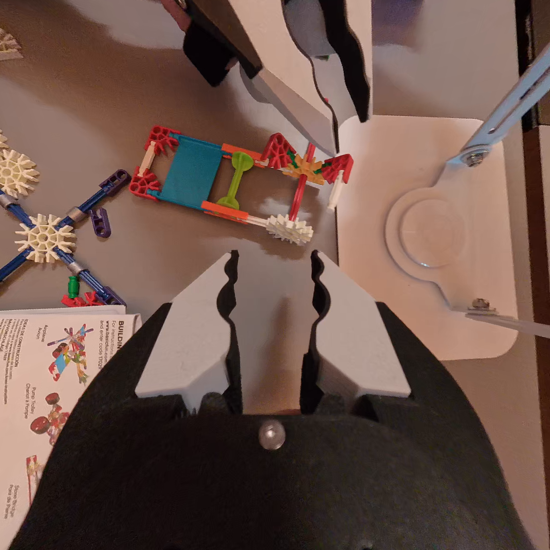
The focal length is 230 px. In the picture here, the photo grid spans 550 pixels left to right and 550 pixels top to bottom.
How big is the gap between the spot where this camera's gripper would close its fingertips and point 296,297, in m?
0.06

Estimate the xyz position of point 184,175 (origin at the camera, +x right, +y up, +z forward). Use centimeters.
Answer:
(-7.6, 8.4, 19.4)

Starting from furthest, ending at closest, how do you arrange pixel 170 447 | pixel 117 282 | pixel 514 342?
pixel 514 342, pixel 117 282, pixel 170 447

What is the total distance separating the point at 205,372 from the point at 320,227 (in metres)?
0.17

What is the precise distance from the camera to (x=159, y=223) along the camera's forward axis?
0.642ft

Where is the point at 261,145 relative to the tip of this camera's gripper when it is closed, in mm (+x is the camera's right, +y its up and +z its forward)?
(-13, 101, 55)

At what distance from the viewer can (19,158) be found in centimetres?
18.3

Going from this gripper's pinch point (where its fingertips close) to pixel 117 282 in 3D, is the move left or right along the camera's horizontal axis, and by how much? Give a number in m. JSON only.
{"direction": "left", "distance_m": 0.130}

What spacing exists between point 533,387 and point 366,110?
28.7cm

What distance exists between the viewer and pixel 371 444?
48 millimetres

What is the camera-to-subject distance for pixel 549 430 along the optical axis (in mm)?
215

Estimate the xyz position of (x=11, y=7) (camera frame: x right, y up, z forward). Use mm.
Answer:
(-222, 225, 194)

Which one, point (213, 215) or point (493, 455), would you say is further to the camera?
point (213, 215)

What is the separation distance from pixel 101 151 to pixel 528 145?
0.41m

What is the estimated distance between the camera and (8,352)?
0.16 metres

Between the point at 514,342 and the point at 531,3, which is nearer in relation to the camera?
the point at 514,342

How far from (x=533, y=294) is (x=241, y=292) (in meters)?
0.28

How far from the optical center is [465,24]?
0.23 meters

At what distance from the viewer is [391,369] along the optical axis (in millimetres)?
67

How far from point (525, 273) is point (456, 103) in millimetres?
179

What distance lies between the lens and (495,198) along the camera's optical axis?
0.723ft

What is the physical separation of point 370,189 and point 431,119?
9.4 cm

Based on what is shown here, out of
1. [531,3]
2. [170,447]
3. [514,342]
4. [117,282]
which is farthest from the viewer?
[531,3]

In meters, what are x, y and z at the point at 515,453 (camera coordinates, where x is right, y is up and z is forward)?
(0.219, -0.163, 0.210)

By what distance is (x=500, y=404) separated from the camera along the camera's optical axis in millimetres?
212

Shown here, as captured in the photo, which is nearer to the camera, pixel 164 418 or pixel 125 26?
pixel 164 418

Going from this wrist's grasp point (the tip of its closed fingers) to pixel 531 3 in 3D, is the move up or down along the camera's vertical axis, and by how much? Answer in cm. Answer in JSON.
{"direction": "up", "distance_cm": 27.1}
